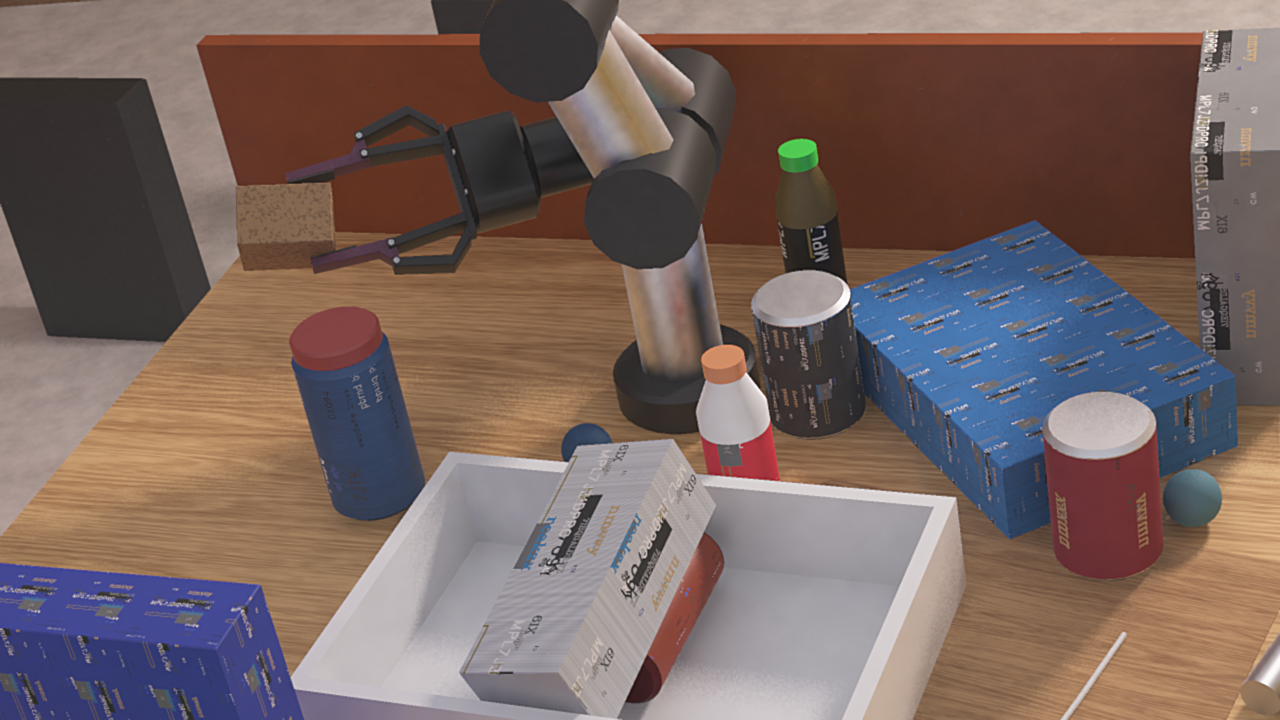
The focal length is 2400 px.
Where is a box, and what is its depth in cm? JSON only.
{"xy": [592, 581], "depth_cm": 151.5}
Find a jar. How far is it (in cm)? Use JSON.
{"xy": [356, 413], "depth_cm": 176.6}
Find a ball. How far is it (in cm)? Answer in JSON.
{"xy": [1192, 498], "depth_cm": 163.2}
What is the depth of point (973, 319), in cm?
180.3
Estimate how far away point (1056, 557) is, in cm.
164.4
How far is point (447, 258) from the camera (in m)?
1.853
